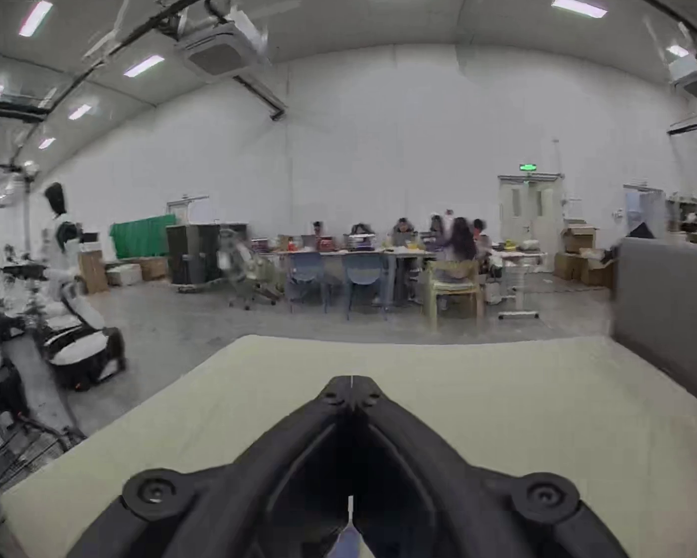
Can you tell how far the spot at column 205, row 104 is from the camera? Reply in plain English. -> Measured from the camera, the spot at column 205, row 104 is 6278 mm away.
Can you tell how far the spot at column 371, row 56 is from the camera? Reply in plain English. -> Measured from the camera, the spot at column 371, row 56 is 5270 mm away.
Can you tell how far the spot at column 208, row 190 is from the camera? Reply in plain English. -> Measured from the camera, the spot at column 208, row 190 is 6690 mm away.
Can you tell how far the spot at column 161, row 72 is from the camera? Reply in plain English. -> Measured from the camera, the spot at column 161, row 72 is 4923 mm away.
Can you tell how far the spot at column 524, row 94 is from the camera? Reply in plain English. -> Measured from the camera, the spot at column 524, row 94 is 4735 mm away.
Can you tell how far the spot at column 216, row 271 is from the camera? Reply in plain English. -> Measured from the camera, the spot at column 216, row 271 is 5360 mm away.
